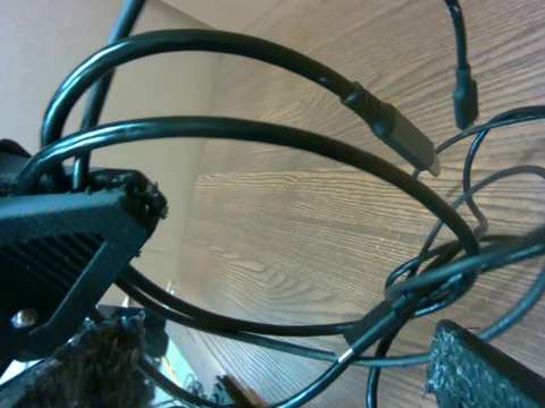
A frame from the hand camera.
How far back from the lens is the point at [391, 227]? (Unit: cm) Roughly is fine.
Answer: About 39cm.
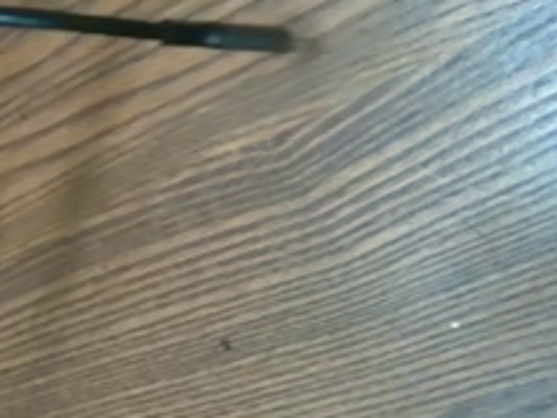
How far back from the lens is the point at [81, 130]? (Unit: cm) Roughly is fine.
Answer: About 28cm.
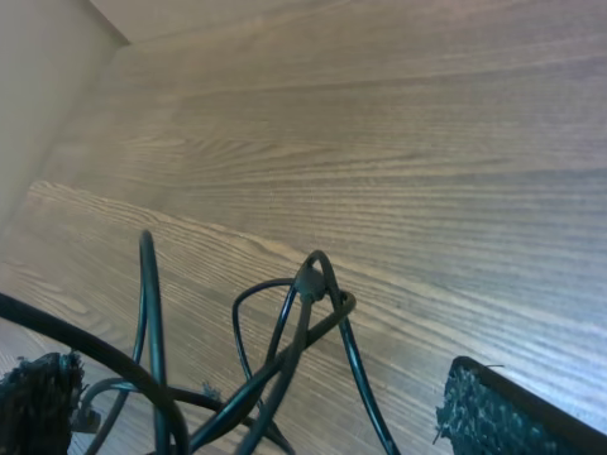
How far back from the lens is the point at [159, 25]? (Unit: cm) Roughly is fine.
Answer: About 82cm.
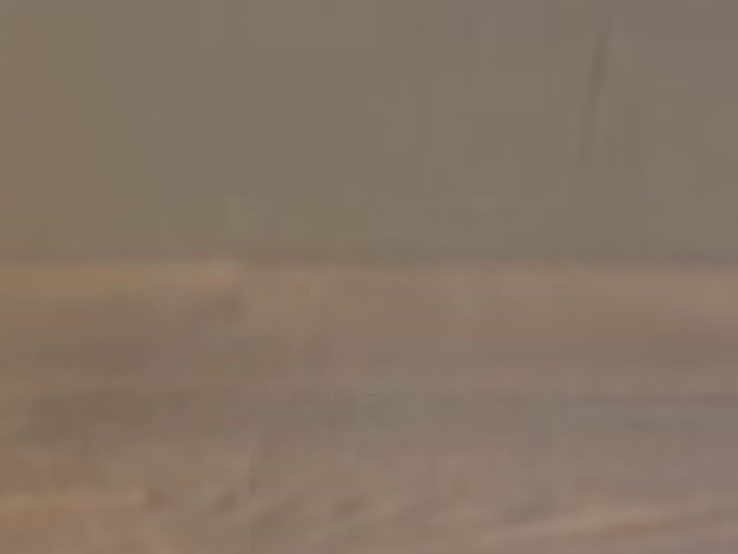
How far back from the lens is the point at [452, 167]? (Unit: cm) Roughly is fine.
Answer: About 64cm.
